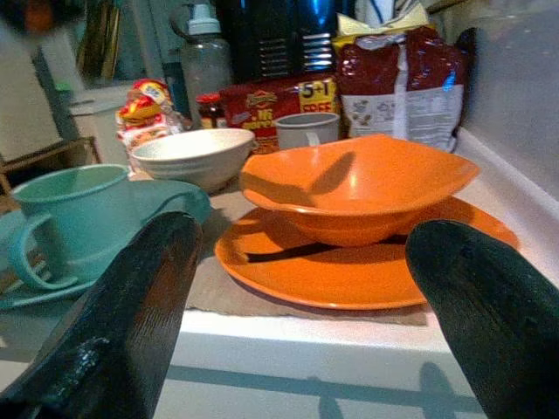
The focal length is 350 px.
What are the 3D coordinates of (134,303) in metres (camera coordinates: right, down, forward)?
(-0.026, 0.017, 0.063)

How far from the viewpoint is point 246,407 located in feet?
0.857

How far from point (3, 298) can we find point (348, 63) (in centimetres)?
44.1

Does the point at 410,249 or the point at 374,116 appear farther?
the point at 374,116

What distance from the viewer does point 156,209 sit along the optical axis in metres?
0.390

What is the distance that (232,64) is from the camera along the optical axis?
2.131 feet

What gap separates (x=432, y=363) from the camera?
19.2 centimetres

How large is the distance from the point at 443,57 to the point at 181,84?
1.518 feet

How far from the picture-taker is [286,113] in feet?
1.703

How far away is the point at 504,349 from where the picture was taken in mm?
66

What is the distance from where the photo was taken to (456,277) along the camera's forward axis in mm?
79

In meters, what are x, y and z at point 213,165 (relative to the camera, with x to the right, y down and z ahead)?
(-0.078, -0.047, 0.416)

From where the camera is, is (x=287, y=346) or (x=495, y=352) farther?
(x=287, y=346)

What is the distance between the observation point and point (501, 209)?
0.314 metres

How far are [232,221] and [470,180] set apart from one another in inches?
8.49

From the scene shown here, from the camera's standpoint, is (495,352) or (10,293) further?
(10,293)

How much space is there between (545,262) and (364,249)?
12.0cm
